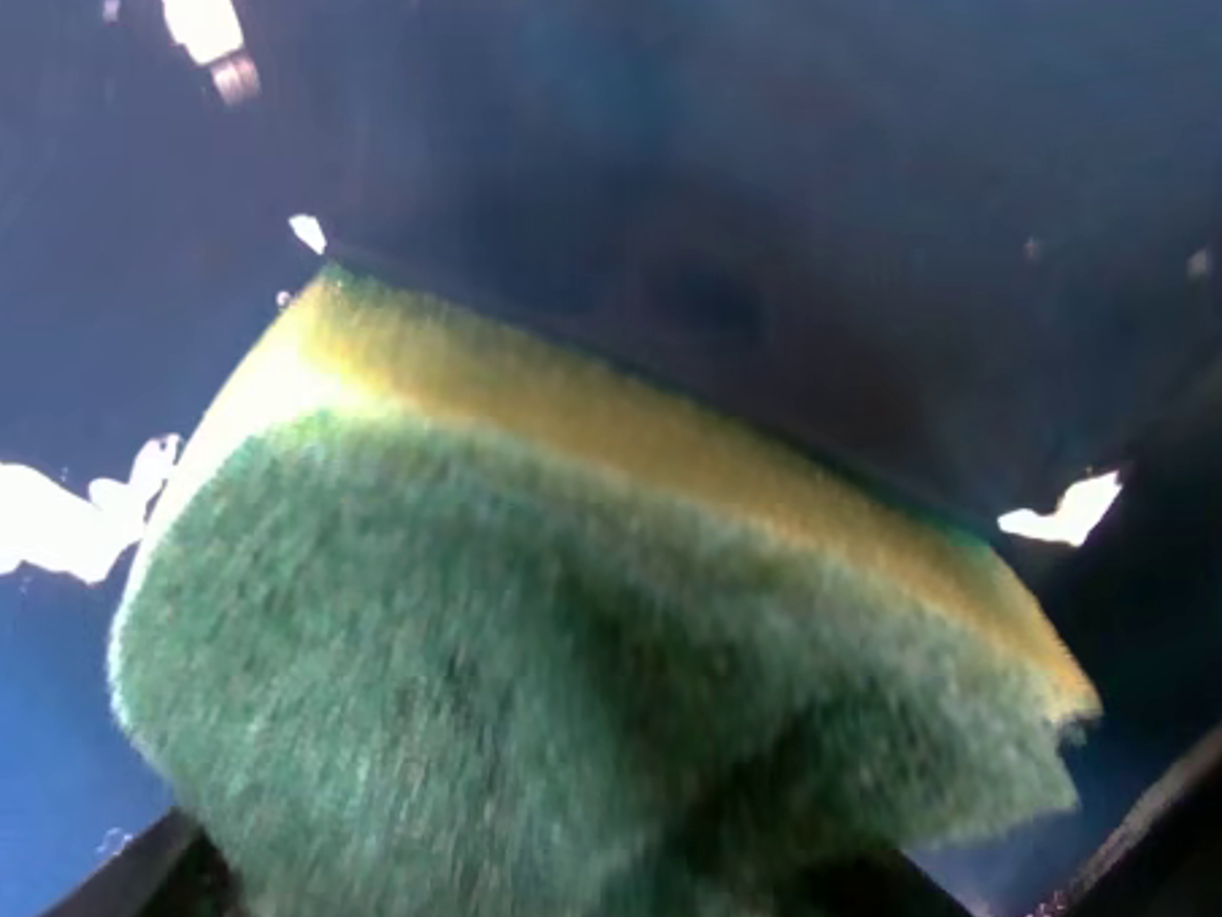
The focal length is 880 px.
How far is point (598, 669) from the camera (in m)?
0.061
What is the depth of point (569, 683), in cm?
6.1
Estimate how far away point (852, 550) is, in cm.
6.4
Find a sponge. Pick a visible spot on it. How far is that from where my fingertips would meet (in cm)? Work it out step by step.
Where the fingertips would meet: at (508, 784), depth ≈ 9.5 cm
Sponge: at (558, 672), depth ≈ 6.0 cm
Ahead = object depth − fingertip depth = 6.0 − 9.5 = -3.5 cm
Right of the fingertips ≈ 0.4 cm
Down from the fingertips ≈ -2.0 cm
Straight-line distance = √(ahead² + right² + down²) = √((-3.5)² + 0.4² + (-2.0)²) = 4.1 cm
